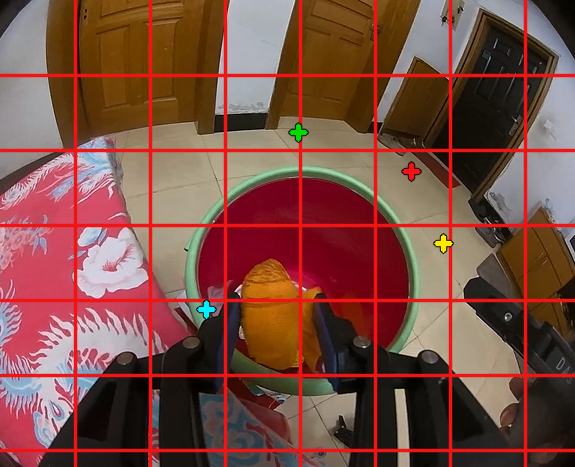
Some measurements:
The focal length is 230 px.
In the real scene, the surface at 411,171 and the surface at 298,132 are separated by 37.3 inches, point to point.
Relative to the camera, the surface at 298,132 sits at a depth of 60.4 inches.
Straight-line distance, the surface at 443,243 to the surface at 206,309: 55.9 inches.
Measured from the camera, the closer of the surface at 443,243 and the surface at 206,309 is the surface at 206,309.
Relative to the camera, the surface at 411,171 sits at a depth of 64.1 inches.
